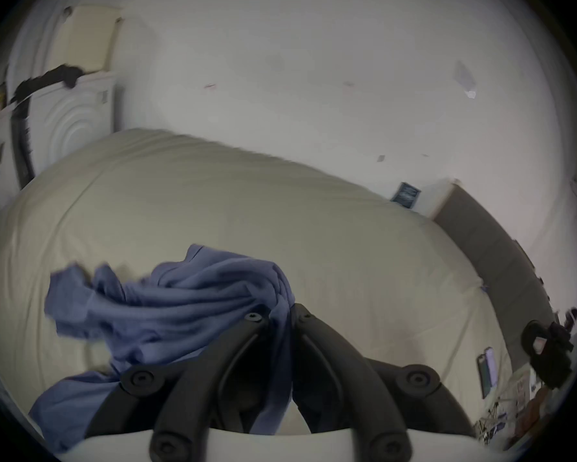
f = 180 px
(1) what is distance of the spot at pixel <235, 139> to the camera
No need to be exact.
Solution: 33 inches
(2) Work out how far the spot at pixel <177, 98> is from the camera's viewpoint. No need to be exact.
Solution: 27 inches
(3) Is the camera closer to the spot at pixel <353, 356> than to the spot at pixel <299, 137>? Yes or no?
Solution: yes
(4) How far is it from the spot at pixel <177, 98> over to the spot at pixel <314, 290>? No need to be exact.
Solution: 43 inches
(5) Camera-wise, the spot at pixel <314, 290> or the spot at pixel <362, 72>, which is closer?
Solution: the spot at pixel <314, 290>
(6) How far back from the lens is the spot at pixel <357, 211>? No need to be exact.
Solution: 25 inches
